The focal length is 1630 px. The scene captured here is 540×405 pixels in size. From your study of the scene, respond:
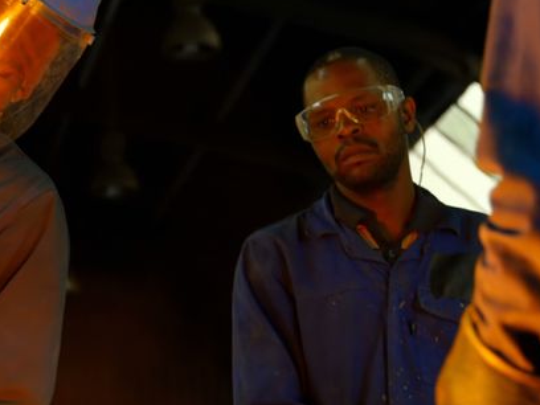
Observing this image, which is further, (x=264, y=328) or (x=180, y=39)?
(x=180, y=39)

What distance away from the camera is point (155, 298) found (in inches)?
940

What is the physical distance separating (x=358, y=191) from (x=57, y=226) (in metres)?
0.98

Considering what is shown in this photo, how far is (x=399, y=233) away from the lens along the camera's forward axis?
13.3 feet

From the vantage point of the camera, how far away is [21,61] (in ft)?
11.5

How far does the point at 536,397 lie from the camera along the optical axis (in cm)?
221

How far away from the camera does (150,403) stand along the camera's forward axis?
23.1 metres

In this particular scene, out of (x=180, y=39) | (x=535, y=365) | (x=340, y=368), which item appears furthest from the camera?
(x=180, y=39)

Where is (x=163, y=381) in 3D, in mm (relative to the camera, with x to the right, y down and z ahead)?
(-1534, 2583, 23341)

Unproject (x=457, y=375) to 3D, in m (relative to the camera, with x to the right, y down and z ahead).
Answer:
(0.26, 0.24, 2.29)

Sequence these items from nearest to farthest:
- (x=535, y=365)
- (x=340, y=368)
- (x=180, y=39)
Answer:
(x=535, y=365)
(x=340, y=368)
(x=180, y=39)

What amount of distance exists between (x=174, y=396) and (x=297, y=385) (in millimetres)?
19538

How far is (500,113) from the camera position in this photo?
2.23m

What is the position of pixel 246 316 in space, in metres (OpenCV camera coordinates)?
(-0.06, 0.28, 3.95)

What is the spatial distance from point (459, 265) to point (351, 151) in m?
0.45

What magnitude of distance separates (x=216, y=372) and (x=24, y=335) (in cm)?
2027

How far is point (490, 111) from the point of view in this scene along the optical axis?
7.40 feet

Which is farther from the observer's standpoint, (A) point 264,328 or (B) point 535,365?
(A) point 264,328

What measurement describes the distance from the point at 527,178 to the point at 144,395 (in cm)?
2131

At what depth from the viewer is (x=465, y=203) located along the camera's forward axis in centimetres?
1694

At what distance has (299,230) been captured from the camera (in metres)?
4.05

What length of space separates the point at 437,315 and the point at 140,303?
20257 mm
